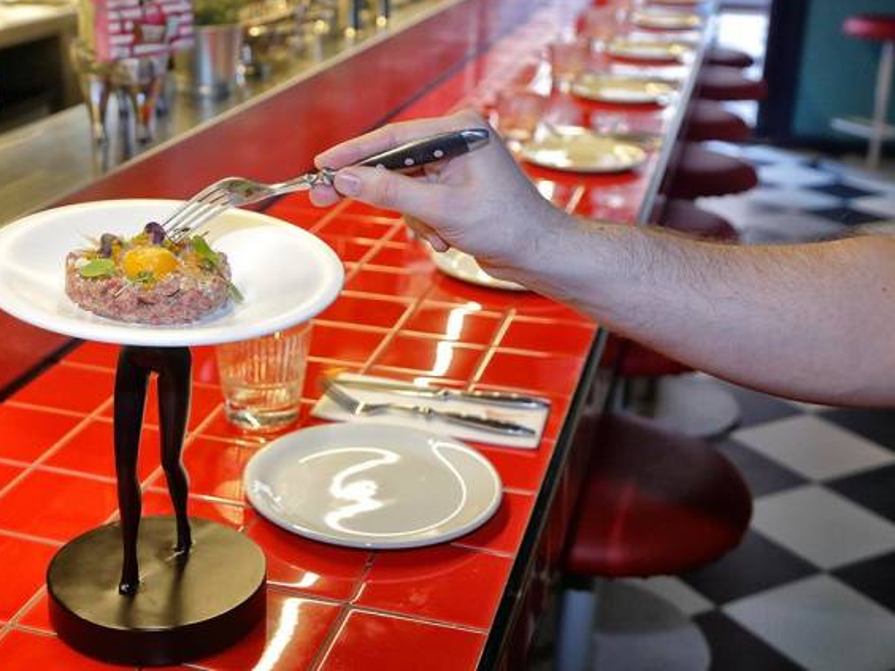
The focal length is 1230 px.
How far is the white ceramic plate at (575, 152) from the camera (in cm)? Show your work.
Endpoints: (518, 149), (647, 156)
Real span ≈ 30.2 cm
Span in the image = √((647 - 518)² + (156 - 149)²) = 129 px
Distance = focal length × real span / span in the image = 1230 × 30.2 / 129 = 288.0 cm
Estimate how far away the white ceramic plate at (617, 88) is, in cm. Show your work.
Endpoints: (570, 85), (677, 93)
Real span ≈ 31.9 cm
Span in the image = √((677 - 570)² + (93 - 85)²) = 107 px
Distance = focal length × real span / span in the image = 1230 × 31.9 / 107 = 366.7 cm
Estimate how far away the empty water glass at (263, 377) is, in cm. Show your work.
Endpoints: (263, 336), (263, 433)
Real span ≈ 12.3 cm
Span in the image = 433 - 336 = 97 px
Distance = focal length × real span / span in the image = 1230 × 12.3 / 97 = 156.0 cm
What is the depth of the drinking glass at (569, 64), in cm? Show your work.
Endpoints: (567, 40), (567, 91)
Real span ≈ 15.3 cm
Span in the image = 91 - 40 = 51 px
Distance = focal length × real span / span in the image = 1230 × 15.3 / 51 = 369.0 cm
